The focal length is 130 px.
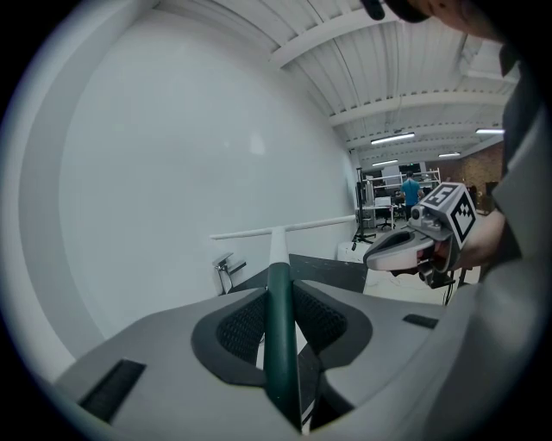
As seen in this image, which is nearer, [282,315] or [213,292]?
[282,315]

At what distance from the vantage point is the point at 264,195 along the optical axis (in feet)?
2.610

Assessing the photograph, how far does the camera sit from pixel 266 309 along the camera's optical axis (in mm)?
96

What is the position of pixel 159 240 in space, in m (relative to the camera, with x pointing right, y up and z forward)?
(-0.421, -0.075, 0.371)

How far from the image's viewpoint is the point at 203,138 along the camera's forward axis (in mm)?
497

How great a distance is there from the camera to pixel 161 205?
0.381 m

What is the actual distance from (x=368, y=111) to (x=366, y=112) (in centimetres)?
4.5

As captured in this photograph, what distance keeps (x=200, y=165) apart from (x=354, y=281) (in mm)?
848

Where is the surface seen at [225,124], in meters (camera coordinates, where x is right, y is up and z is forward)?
(-0.280, 0.517, 0.584)

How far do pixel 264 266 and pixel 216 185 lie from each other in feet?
1.741

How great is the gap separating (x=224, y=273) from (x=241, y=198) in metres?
0.374

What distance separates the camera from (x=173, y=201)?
416 mm

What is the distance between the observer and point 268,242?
2.645 ft

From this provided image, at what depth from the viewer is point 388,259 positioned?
0.462 feet

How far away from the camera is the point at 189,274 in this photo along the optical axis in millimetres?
441

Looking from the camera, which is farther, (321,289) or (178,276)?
(178,276)

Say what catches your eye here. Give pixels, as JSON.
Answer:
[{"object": "long white blade", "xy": [285, 228]}]

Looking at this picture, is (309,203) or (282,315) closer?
(282,315)
